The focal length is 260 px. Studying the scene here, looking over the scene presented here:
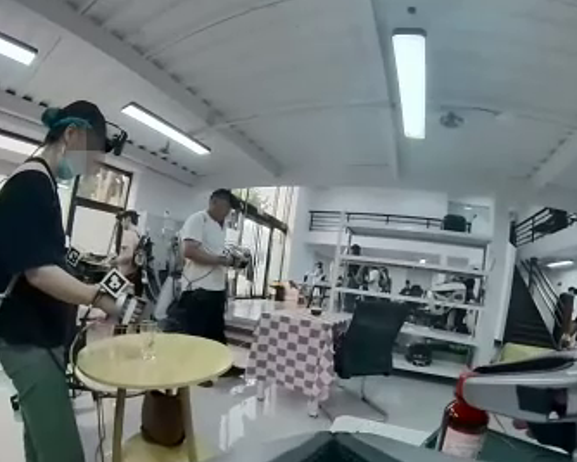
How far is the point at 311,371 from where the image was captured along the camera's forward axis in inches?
68.38

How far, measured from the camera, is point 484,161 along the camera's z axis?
2882mm

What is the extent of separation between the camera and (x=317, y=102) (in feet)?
9.119

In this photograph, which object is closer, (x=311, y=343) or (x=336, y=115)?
(x=311, y=343)

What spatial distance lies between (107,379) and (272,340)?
4.762 ft

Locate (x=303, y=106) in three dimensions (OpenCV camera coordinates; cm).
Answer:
(12.7, -135.0, 287.9)

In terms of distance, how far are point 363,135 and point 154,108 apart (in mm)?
2570

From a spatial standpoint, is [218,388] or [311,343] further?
[218,388]

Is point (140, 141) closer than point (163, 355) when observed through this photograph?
No

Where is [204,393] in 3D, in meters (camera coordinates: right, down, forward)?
(-0.785, 1.348, 1.968)

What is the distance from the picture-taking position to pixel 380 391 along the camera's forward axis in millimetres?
2212

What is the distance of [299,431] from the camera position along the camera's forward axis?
1482 mm

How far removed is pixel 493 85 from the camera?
1804mm

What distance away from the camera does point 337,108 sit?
9.013 feet

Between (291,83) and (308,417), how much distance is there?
2.998m

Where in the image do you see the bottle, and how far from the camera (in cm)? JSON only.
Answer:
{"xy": [465, 428], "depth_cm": 13.9}

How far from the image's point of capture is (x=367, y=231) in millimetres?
3467

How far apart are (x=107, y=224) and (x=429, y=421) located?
5253mm
